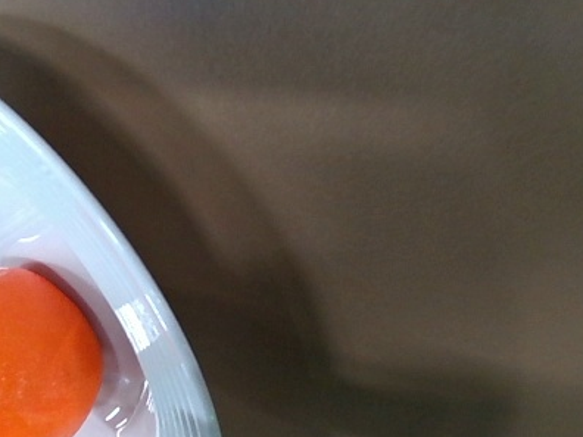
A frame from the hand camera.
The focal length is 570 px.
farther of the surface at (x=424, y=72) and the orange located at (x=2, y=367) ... the orange located at (x=2, y=367)
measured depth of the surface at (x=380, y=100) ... 0.123 meters
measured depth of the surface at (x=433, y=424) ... 0.157 meters
